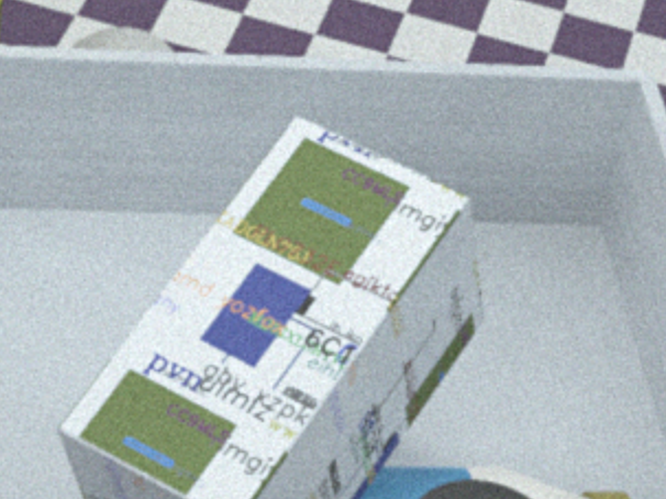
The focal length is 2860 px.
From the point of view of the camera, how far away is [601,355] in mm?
1056

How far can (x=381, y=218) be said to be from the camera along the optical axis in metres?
0.88

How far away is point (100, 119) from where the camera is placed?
104.6 centimetres

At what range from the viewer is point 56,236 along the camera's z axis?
1062mm

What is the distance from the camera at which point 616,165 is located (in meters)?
1.09

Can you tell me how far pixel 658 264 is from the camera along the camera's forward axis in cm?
103.8

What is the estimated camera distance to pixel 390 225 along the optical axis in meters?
0.87

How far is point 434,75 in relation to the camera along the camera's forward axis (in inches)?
41.41
